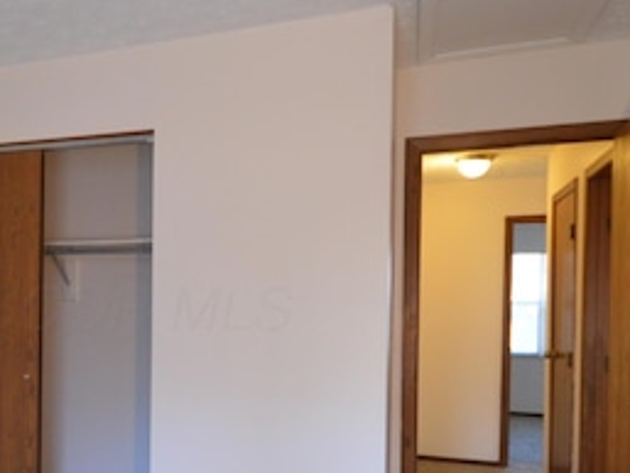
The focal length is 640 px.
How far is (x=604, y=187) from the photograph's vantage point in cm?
417

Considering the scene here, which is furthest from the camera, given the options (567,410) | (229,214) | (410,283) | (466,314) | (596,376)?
(466,314)

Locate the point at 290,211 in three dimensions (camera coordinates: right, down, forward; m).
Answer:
(-0.12, -0.08, 2.57)

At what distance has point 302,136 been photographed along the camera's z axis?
2594 mm

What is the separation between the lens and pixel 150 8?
2.41 meters

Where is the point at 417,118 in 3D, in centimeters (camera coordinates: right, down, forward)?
(40, -51, 320)

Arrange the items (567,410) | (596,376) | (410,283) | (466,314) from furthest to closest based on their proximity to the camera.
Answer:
(466,314) → (567,410) → (596,376) → (410,283)

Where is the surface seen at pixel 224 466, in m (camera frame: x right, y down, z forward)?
(-0.37, 0.93, 2.50)

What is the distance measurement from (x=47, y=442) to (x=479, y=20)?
9.46 ft

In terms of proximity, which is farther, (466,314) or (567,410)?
(466,314)

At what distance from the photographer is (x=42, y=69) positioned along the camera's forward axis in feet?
9.12

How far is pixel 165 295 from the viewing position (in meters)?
2.61

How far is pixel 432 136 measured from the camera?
3.18m

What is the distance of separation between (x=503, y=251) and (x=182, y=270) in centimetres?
425

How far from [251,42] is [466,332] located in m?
4.17

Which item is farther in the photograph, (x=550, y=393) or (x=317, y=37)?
(x=550, y=393)

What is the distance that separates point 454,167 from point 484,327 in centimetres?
152

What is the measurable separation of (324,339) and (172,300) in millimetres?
632

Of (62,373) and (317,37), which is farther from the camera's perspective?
(62,373)

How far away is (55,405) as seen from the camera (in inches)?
130

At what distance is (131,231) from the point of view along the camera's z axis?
3353mm

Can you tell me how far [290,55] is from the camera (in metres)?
2.63

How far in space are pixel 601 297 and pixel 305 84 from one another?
7.67ft
